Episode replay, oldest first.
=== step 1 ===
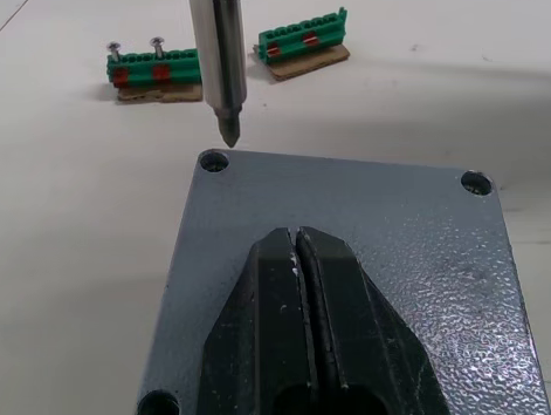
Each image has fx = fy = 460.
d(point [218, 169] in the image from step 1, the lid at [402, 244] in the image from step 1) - 0.049m
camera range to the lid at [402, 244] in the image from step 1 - 0.108m
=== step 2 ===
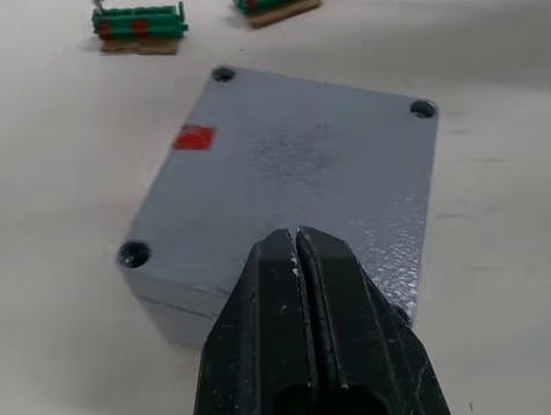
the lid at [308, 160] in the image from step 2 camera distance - 0.124m
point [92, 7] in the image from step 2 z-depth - 0.245m
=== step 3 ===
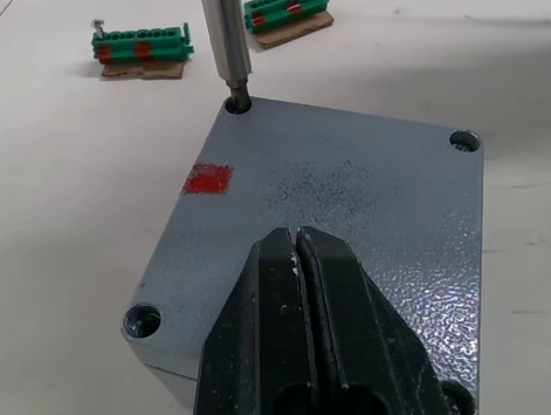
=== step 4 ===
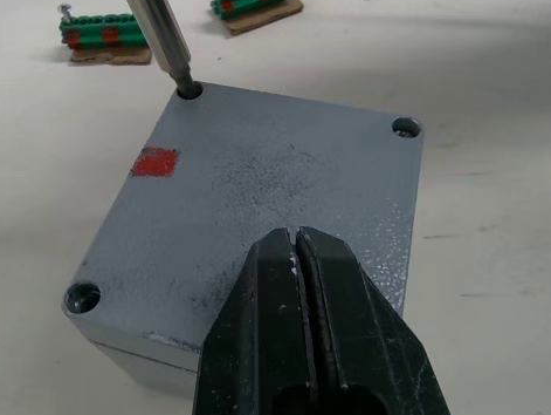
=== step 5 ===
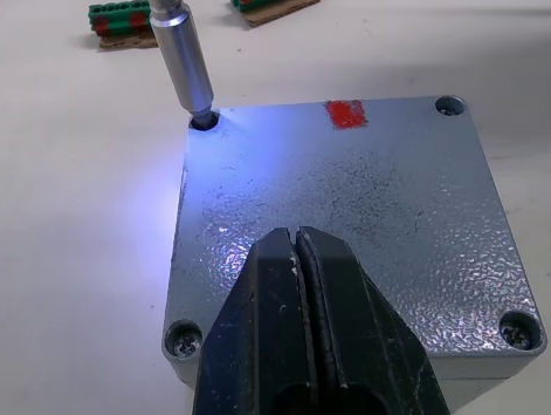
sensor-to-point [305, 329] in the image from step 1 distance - 0.067m
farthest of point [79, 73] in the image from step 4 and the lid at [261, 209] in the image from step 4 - point [79, 73] in the image from step 4
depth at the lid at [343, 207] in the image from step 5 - 0.113m
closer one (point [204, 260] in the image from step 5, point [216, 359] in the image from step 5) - point [216, 359] in the image from step 5
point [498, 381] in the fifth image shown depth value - 0.107m
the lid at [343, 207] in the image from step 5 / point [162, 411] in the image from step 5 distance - 0.075m
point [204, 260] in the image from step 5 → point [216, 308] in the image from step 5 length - 0.013m
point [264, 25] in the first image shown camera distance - 0.252m
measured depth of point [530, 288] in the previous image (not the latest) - 0.146m
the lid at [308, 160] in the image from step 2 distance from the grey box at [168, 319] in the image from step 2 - 0.056m
